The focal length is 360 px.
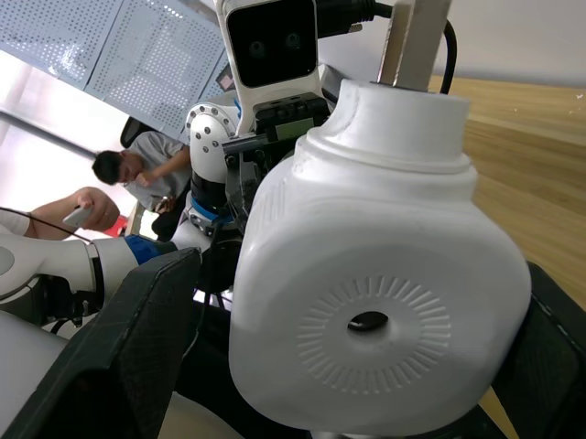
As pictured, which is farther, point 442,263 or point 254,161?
point 254,161

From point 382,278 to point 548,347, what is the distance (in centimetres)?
3.1

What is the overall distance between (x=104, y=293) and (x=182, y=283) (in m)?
0.279

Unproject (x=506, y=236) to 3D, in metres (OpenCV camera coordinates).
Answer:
(0.041, 0.003, 0.067)

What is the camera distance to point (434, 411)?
0.083 metres

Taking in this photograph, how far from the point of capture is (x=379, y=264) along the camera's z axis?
0.218 feet

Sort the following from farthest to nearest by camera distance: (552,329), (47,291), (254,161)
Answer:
(47,291), (254,161), (552,329)

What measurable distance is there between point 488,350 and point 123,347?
7.0cm

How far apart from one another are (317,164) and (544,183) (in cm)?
36.2

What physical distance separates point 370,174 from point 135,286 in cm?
5.1

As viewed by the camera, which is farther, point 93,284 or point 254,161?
point 93,284

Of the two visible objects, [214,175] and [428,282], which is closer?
[428,282]

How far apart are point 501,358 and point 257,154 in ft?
0.453

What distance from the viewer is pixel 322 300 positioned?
0.234 ft

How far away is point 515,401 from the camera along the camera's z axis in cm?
7.3

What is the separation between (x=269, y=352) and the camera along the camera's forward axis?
7.8cm

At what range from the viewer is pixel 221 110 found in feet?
0.921

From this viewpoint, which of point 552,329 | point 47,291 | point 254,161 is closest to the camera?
point 552,329

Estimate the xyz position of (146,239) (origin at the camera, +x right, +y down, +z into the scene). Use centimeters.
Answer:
(-15.1, 2.1, 36.6)

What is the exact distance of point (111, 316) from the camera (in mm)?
64

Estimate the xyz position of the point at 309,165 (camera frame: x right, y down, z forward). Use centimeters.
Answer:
(0.3, -1.1, 7.3)

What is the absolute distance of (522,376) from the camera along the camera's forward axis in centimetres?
7.0

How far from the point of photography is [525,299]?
6.7 centimetres
